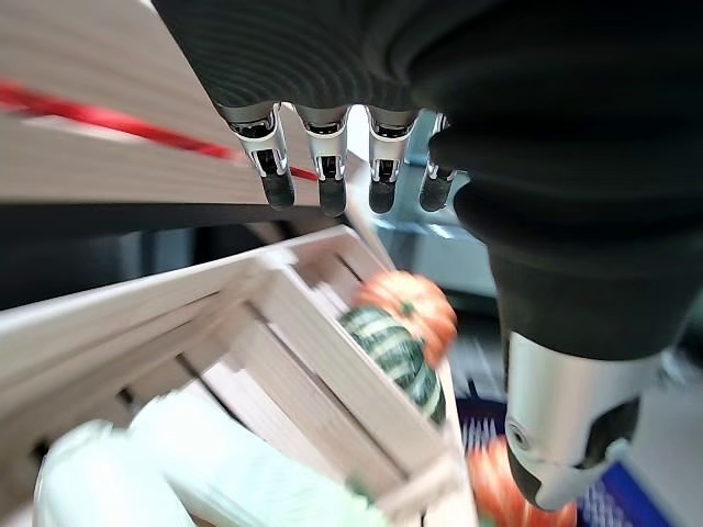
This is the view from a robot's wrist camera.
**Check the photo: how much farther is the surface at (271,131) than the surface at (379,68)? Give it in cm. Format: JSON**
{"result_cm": 6.3}

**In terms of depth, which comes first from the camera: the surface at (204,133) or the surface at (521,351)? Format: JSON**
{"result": "surface at (521,351)"}

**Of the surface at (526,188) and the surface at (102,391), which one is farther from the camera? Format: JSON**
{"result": "surface at (102,391)"}

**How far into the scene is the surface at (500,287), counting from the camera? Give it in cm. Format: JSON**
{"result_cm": 9.2}

